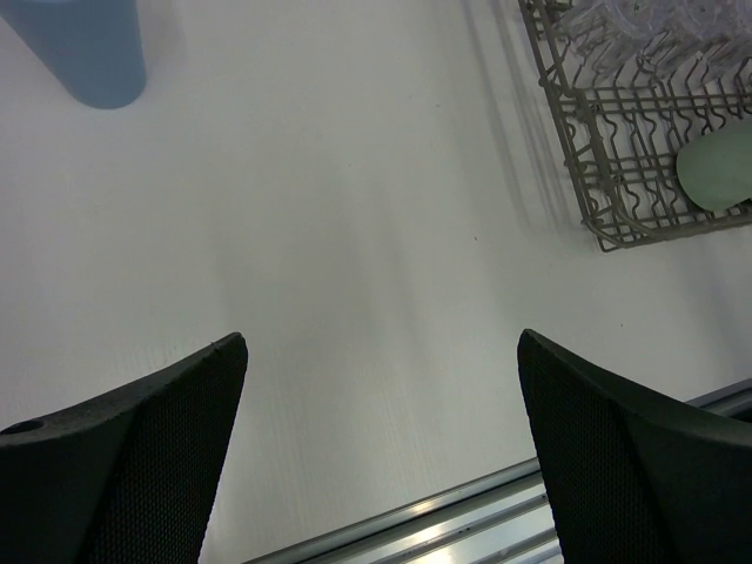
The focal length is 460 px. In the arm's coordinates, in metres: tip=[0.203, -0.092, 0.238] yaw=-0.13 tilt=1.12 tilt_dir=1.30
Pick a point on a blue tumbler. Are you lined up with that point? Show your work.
Blue tumbler: at (87, 40)
Spot straight below the gripper: (299, 368)
Gap right in the picture ≈ -0.147 m
Gap up in the picture ≈ 0.193 m
Picture right, in the arm's axes = (cos(yaw), sin(yaw)) = (cos(-0.13), sin(-0.13)) = (0.992, -0.130)
Picture up, in the arm's axes = (-sin(yaw), cos(yaw)) = (0.130, 0.992)
Move = gap right * picture right + gap up * picture up = -0.147 * (0.992, -0.130) + 0.193 * (0.130, 0.992) = (-0.121, 0.211) m
Goal = tip + move = (0.203, -0.092) + (-0.121, 0.211) = (0.082, 0.119) m
Distance to move = sqrt((-0.121)^2 + 0.211^2) = 0.243 m
Lined up (within 0.02 m)? 0.243 >= 0.02, so no
